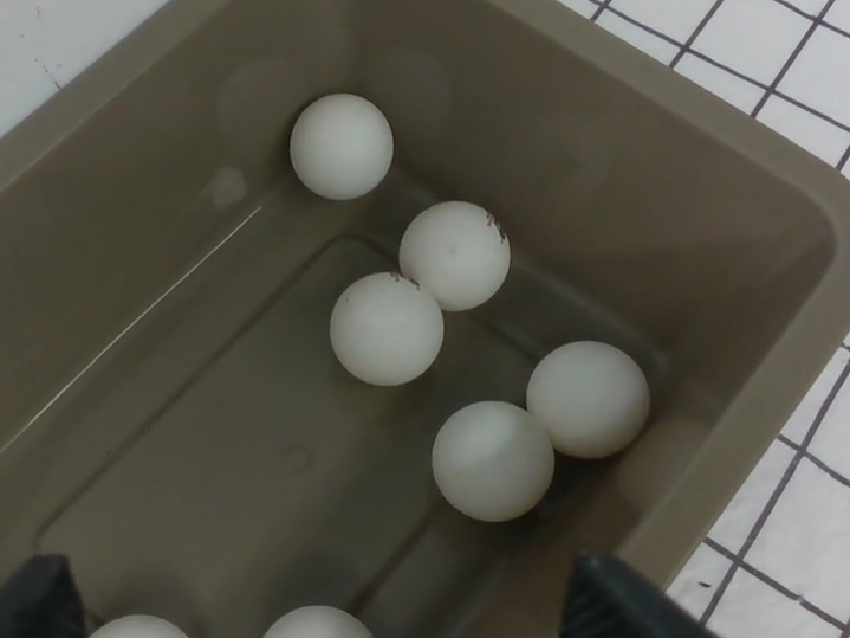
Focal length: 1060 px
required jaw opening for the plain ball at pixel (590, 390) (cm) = 4
